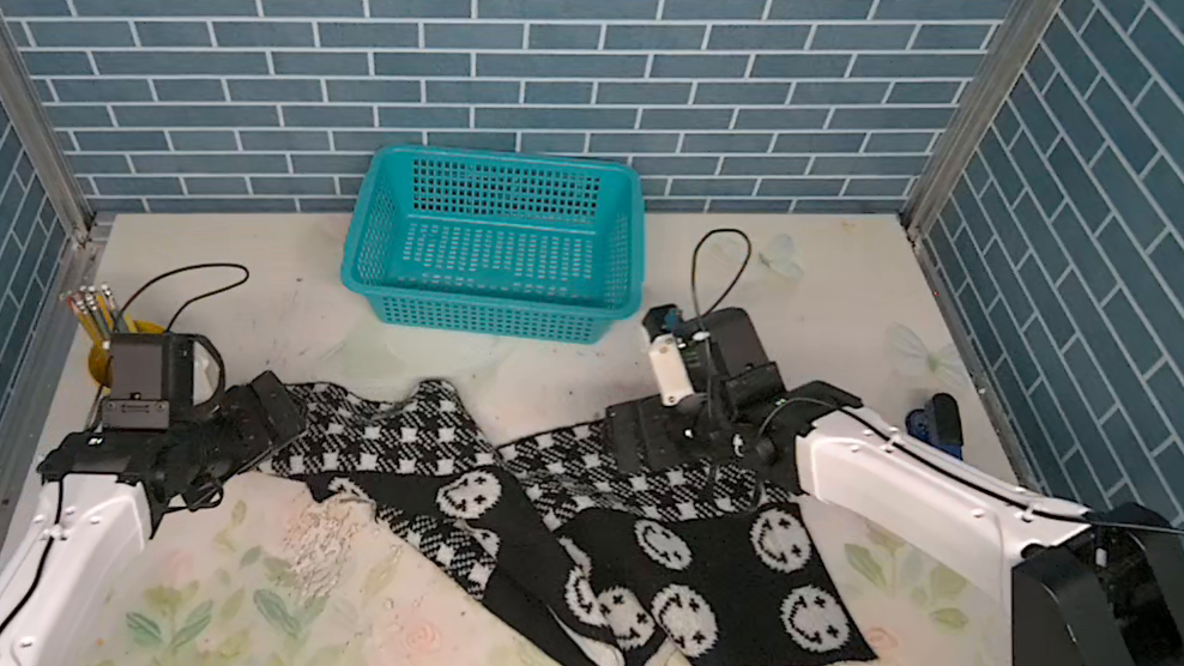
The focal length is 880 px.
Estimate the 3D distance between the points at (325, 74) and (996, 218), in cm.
85.6
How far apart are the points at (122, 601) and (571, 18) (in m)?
0.80
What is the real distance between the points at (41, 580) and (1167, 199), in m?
1.00
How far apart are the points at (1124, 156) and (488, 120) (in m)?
0.69
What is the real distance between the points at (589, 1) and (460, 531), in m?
0.61
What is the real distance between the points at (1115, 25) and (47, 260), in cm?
128.6
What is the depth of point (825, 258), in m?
1.21
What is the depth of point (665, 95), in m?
1.11
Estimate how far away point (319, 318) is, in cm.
111.6
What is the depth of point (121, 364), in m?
0.66
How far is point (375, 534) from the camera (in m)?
0.94
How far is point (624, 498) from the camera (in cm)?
94.4
